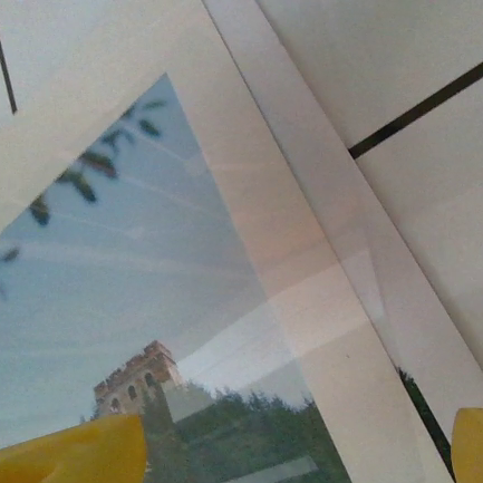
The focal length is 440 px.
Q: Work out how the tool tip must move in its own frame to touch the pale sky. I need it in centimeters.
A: 5.9 cm left, 0.1 cm up, 7.9 cm forward
